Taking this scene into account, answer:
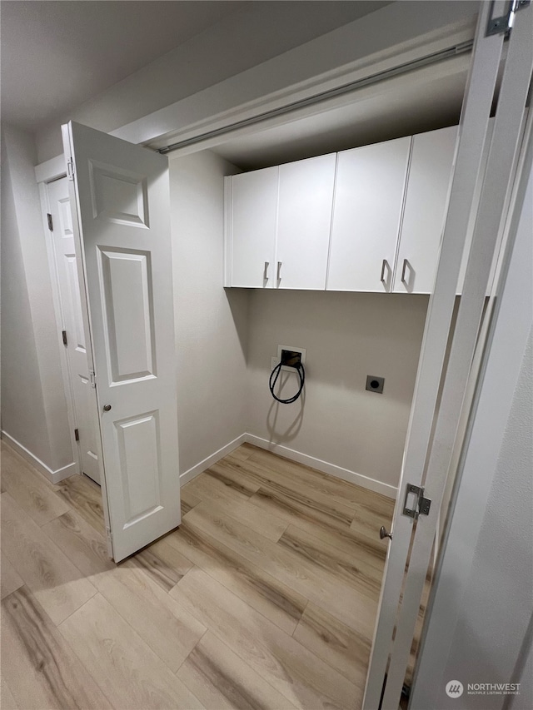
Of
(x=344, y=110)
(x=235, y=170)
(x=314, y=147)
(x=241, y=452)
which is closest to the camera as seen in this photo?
(x=344, y=110)

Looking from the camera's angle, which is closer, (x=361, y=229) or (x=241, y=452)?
(x=361, y=229)

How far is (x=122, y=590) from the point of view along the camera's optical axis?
1413mm

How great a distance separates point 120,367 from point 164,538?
1150 mm

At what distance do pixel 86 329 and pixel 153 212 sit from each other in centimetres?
66

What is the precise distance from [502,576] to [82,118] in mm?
2523

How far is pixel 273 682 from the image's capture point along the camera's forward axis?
3.64ft

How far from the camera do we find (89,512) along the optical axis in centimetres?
191

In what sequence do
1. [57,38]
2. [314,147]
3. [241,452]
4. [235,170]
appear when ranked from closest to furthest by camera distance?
[57,38]
[314,147]
[235,170]
[241,452]

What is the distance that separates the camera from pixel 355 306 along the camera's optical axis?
203cm

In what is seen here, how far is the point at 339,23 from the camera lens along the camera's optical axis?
802 mm

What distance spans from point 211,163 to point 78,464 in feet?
8.39

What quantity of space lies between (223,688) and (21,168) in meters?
2.91

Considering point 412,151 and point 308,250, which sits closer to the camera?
point 412,151

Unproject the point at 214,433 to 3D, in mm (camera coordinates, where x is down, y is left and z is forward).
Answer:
(689, 458, 2424)

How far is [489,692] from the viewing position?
2.41 feet

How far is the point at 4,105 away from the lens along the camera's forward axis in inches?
57.9

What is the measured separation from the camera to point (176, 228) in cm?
182

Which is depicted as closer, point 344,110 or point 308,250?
point 344,110

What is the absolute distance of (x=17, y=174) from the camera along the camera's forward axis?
5.66 ft

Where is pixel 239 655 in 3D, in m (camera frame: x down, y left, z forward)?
(1.29, 0.12, 1.18)

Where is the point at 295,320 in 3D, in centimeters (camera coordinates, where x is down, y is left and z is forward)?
(-29, -24, 230)

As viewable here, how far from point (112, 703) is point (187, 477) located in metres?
1.24
